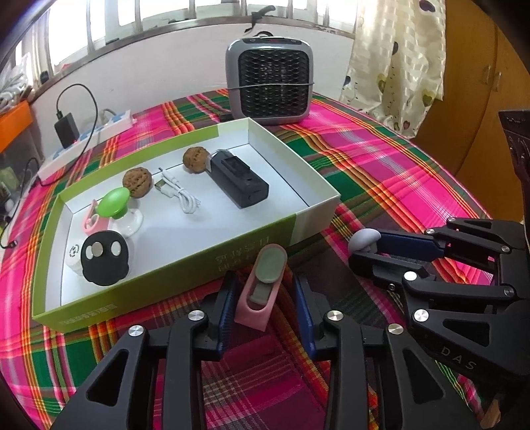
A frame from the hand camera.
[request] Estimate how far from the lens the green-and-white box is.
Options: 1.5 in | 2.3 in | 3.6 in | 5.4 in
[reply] 5.4 in
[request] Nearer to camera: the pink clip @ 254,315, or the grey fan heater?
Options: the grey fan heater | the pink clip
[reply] the pink clip
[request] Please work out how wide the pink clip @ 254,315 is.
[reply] 0.7 in
